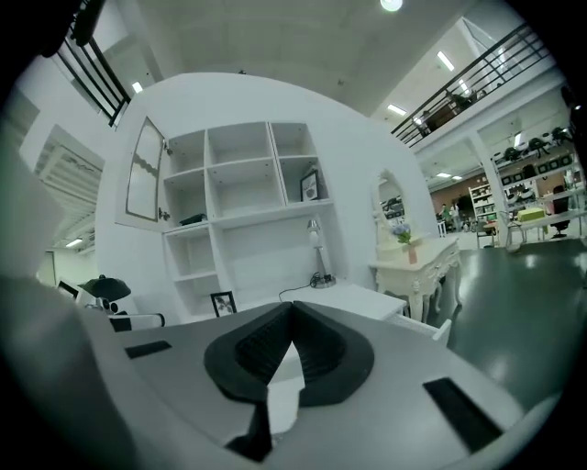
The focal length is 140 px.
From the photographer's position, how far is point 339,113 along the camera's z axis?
1.208 metres

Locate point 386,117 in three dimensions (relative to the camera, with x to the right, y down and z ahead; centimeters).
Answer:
(287.5, -359.4, 303.5)

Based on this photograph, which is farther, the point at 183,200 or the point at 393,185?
the point at 393,185

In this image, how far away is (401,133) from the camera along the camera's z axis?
263.4 cm

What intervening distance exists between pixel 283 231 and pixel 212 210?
47.4 cm

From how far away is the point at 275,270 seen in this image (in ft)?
2.974

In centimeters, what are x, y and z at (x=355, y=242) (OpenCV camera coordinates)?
(50.4, 7.0, 107.2)

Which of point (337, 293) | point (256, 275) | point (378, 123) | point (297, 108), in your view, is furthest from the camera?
point (378, 123)

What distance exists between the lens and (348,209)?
3.561 ft

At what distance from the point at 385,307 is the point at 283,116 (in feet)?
5.022

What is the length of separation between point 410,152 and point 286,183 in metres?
1.973

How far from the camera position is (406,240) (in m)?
0.751

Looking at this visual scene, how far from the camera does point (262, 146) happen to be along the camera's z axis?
957mm

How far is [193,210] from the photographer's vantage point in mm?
795

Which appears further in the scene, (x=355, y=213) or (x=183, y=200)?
(x=355, y=213)

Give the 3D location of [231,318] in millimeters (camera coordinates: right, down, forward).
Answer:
(-39, 53, 75)

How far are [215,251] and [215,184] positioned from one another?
46.7cm

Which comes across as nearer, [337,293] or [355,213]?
[337,293]

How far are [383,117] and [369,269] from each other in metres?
4.931

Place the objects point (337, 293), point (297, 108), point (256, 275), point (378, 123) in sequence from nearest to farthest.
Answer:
point (337, 293)
point (256, 275)
point (297, 108)
point (378, 123)

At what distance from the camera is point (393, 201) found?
1264 mm

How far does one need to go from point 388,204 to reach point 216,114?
5.971 ft

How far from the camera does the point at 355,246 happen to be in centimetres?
106.9
